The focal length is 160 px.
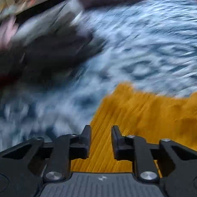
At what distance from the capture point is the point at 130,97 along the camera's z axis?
0.263 meters

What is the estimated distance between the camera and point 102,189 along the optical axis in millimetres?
48

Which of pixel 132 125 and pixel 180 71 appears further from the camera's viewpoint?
pixel 180 71

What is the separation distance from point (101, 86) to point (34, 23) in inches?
11.27

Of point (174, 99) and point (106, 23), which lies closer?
point (174, 99)

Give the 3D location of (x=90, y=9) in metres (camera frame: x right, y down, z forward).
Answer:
(-0.060, -0.669, 1.074)

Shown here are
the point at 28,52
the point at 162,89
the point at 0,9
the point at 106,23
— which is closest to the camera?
the point at 162,89

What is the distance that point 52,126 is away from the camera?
278mm

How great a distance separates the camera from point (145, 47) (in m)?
0.411

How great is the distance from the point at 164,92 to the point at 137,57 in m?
0.143

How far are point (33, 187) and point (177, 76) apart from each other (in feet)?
1.051

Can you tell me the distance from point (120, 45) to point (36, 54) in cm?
24.2

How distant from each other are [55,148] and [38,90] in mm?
323

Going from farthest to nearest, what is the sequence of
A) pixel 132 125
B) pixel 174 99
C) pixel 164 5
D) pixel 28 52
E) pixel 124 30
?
pixel 164 5
pixel 124 30
pixel 28 52
pixel 174 99
pixel 132 125

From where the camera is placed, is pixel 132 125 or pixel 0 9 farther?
pixel 0 9

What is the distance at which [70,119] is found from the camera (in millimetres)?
281

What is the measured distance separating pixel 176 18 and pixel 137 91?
50.9 centimetres

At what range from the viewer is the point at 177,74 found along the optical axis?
0.304m

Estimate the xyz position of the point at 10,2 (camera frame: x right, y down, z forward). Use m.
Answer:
(-0.946, -1.002, 1.298)

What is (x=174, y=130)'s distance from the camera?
0.618ft

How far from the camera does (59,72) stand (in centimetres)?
41.8

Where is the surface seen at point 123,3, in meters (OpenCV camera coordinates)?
(0.171, -0.656, 0.970)

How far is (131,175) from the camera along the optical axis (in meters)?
0.055
